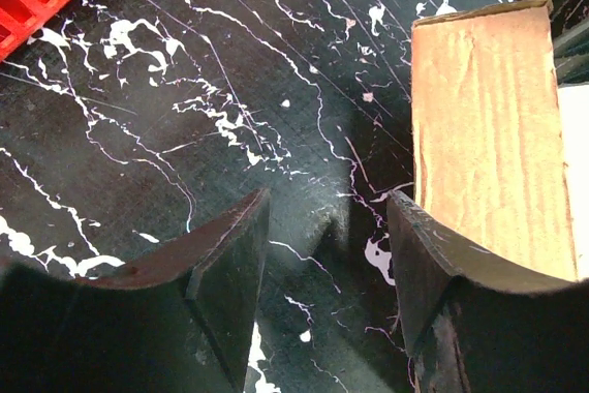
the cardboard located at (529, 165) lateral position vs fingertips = right: 6.5 cm
